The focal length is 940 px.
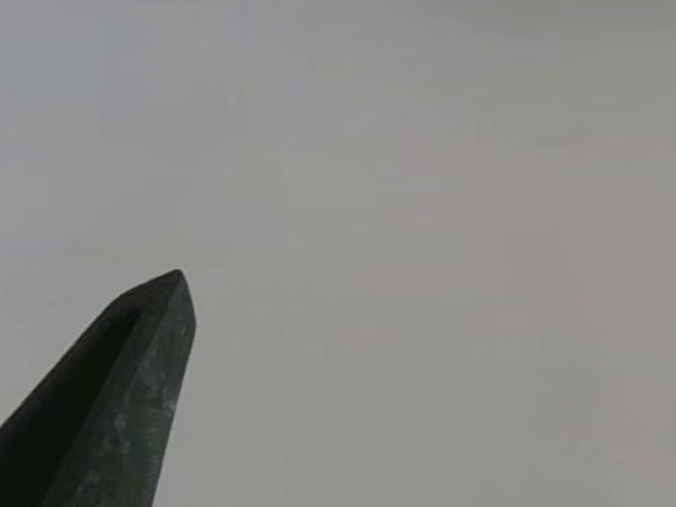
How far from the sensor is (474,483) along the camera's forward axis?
21.0 centimetres

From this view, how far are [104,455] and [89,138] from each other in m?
0.285

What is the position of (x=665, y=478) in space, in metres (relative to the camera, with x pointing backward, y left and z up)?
(-0.200, -0.074, -0.051)

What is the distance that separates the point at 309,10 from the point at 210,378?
0.216 metres

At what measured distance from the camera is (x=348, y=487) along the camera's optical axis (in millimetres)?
216

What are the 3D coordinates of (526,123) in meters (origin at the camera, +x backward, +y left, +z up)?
(-0.322, -0.066, 0.045)

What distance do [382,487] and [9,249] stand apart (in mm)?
161

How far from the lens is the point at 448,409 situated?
22.9cm

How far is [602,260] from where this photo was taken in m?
0.261

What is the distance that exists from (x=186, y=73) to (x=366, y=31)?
0.075m

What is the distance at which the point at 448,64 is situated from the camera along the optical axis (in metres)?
0.363

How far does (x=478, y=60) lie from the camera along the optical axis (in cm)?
36.2

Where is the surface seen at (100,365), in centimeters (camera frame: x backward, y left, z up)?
(-10.4, 2.5, -1.2)

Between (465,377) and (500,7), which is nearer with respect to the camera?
(465,377)

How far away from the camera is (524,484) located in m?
0.207

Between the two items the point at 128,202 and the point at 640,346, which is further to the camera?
the point at 128,202

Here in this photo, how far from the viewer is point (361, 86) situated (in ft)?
1.180

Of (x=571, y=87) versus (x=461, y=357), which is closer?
(x=461, y=357)

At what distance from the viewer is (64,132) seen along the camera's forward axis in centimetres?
36.8

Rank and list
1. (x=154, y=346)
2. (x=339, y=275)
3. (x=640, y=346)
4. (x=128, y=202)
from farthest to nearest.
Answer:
(x=128, y=202) → (x=339, y=275) → (x=640, y=346) → (x=154, y=346)

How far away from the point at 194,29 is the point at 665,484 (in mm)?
296

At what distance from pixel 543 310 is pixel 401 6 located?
0.200 meters

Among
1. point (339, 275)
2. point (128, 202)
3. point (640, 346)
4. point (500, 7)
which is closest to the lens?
point (640, 346)
